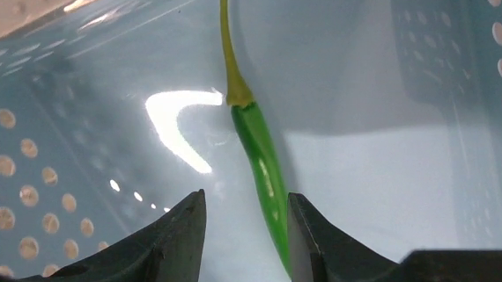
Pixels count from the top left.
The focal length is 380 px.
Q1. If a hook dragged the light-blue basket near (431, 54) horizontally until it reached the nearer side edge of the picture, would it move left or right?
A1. right

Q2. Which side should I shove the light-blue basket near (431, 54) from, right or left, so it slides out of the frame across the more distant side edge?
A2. right

